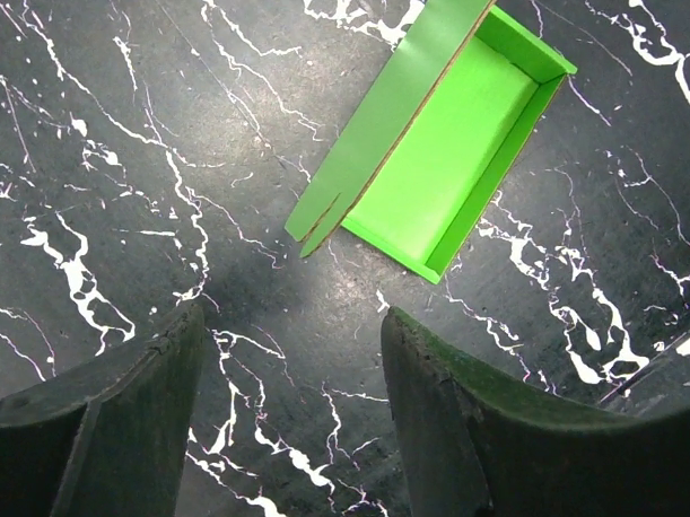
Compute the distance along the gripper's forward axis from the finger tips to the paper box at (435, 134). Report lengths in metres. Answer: ~0.132m.
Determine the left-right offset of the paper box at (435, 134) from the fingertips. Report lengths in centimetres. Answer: Right by 7.5cm.
